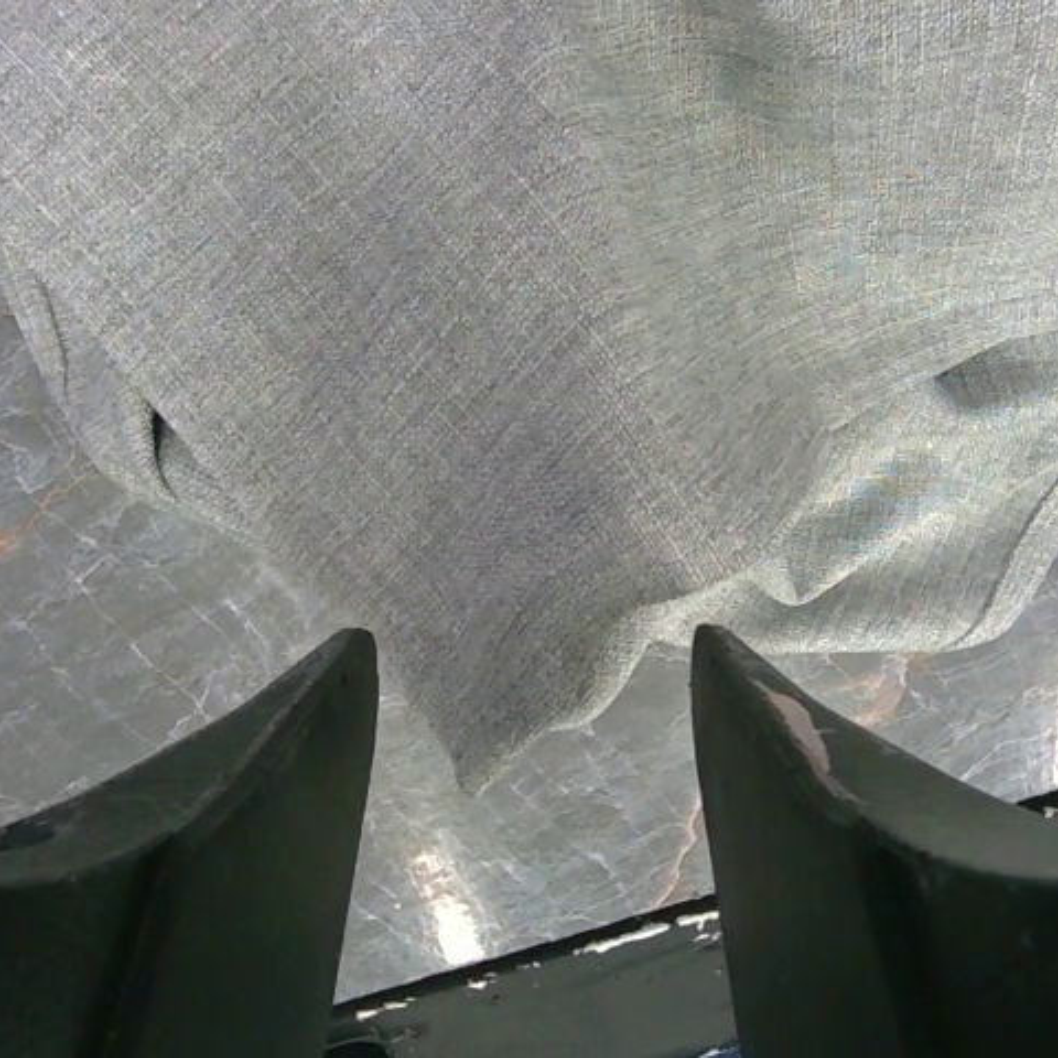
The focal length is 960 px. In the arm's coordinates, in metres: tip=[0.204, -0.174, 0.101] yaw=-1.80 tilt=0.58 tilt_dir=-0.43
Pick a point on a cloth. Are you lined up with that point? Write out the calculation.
Cloth: at (576, 307)
Spot straight below the gripper: (515, 605)
Gap right in the picture ~ 0.012 m
Gap up in the picture ~ 0.051 m
Picture right, in the arm's axes = (cos(yaw), sin(yaw)) = (cos(-1.80), sin(-1.80)) = (-0.227, -0.974)
Picture up, in the arm's axes = (-sin(yaw), cos(yaw)) = (0.974, -0.227)
Move = gap right * picture right + gap up * picture up = 0.012 * (-0.227, -0.974) + 0.051 * (0.974, -0.227) = (0.047, -0.023) m
Goal = tip + move = (0.204, -0.174) + (0.047, -0.023) = (0.251, -0.197) m
Length of the move = sqrt(0.047**2 + (-0.023)**2) = 0.052 m
Lined up (within 0.02 m)? 0.052 >= 0.02, so no
